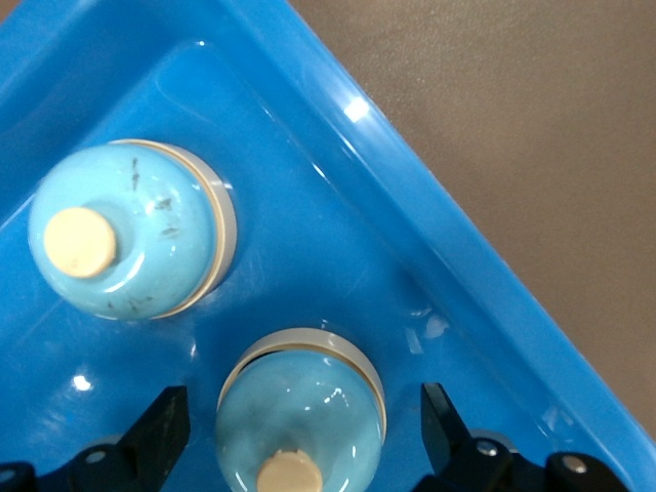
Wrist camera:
Q1. Who's farther from the camera here, the spot at pixel (270, 180) or the spot at pixel (92, 156)? Use a full sentence.
A1. Of the spot at pixel (270, 180) and the spot at pixel (92, 156), the more distant from the viewpoint is the spot at pixel (270, 180).

Q2. Who's farther from the camera here, the spot at pixel (548, 78) or the spot at pixel (24, 358)? Use a full sentence.
A2. Of the spot at pixel (548, 78) and the spot at pixel (24, 358), the more distant from the viewpoint is the spot at pixel (24, 358).

Q3. Distance between the spot at pixel (164, 28) and the spot at pixel (270, 180) please
Use a full sentence.
A3. The 3D distance between the spot at pixel (164, 28) and the spot at pixel (270, 180) comes to 6.1 cm.

Q4. The spot at pixel (563, 99) is how far from the spot at pixel (156, 472)? Use a full sentence.
A4. The spot at pixel (156, 472) and the spot at pixel (563, 99) are 18.5 cm apart.

Q5. Find the depth of the spot at pixel (164, 28). Use a full sentence.
A5. The spot at pixel (164, 28) appears at a camera distance of 13.1 cm.

Q6. depth from camera for the spot at pixel (156, 472)
Use a full sentence.
A6. The estimated depth of the spot at pixel (156, 472) from the camera is 12.2 cm.

